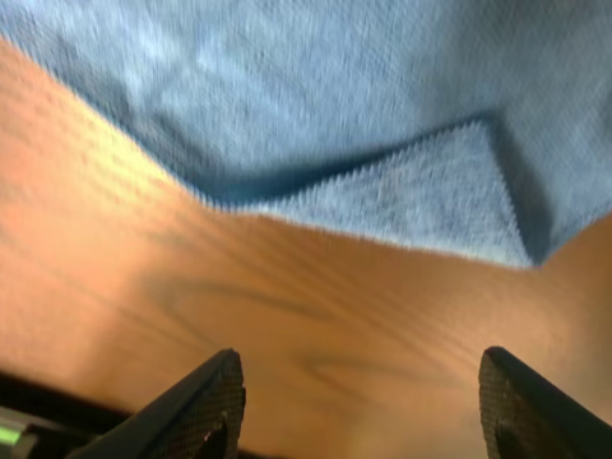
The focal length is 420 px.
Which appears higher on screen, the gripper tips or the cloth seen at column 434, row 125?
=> In the photo, the cloth seen at column 434, row 125 appears higher than the gripper tips.
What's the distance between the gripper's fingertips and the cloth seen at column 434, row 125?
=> Around 9.5cm, I'd say.
